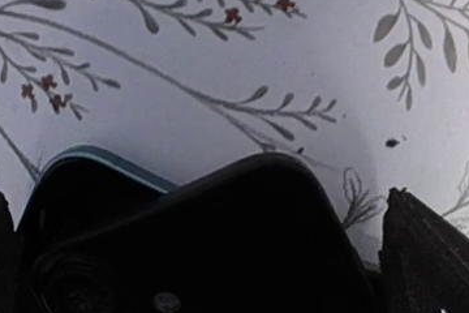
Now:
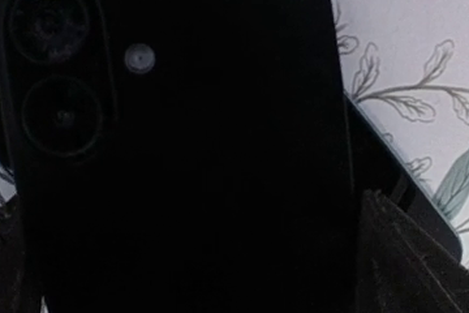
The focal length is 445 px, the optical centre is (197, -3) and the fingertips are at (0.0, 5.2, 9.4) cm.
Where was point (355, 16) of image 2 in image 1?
[376, 177]
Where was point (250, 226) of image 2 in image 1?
out of view
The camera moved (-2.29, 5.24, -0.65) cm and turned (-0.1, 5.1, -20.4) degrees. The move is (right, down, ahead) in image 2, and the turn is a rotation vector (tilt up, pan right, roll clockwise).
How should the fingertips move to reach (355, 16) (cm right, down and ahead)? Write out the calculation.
Match in image 1: (376, 177)
Lens distortion: too large to triangulate
Depth by eye: about 11.1 cm
Right of the camera: about 4.1 cm
Down from the camera: about 0.5 cm
Offset = (right, down, depth) - fingertips = (4.1, 0.5, 11.1) - (0.0, 5.2, 9.4) = (4.1, -4.7, 1.7) cm
Between the fingers? no
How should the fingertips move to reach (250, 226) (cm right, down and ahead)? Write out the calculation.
Match in image 1: out of view, so can't triangulate
Depth by eye: about 8.1 cm
Right of the camera: about 1.1 cm
Down from the camera: about 4.6 cm
Offset = (right, down, depth) - fingertips = (1.1, 4.6, 8.1) - (0.0, 5.2, 9.4) = (1.1, -0.6, -1.3) cm
Between the fingers? maybe
